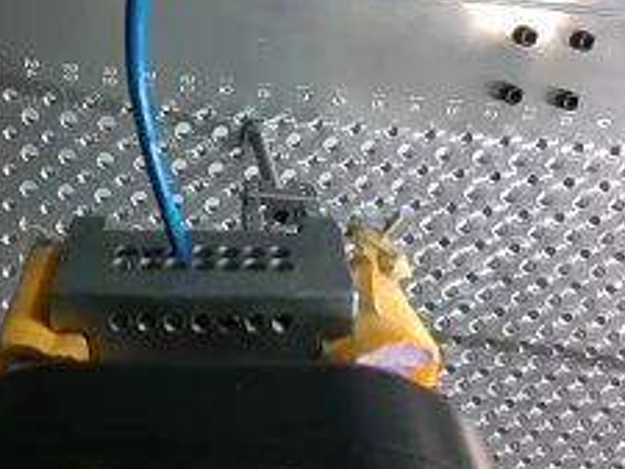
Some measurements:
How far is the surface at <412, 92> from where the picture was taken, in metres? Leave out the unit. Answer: 0.441
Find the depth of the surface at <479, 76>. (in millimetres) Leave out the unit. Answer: 443
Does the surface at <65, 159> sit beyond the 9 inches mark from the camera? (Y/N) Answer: Y.
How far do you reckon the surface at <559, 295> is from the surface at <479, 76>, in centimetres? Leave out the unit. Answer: 14.2
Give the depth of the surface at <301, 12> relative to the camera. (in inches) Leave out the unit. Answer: 16.4
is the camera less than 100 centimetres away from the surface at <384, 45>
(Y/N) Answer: Y.
